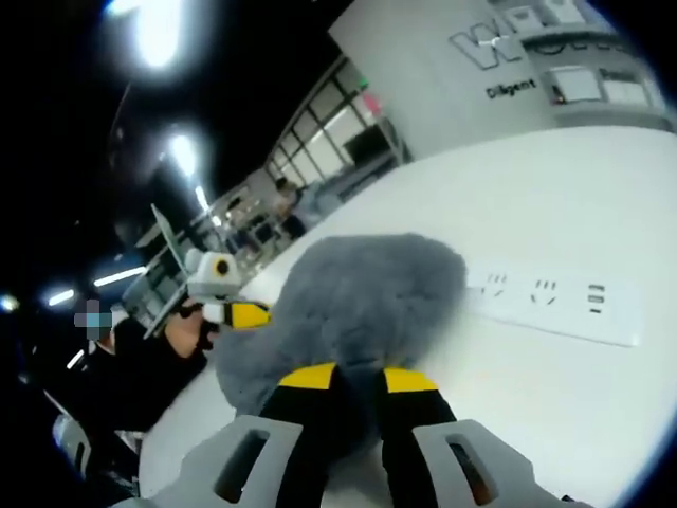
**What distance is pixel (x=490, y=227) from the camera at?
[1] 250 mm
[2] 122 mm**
[1]

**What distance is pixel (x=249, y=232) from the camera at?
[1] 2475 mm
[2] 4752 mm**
[2]

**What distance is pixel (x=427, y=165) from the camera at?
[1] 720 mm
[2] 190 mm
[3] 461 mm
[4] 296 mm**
[1]

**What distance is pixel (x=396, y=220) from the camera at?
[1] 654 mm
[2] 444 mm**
[2]

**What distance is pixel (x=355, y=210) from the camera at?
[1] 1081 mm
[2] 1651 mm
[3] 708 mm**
[3]

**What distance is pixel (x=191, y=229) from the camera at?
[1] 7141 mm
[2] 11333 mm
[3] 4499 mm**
[3]

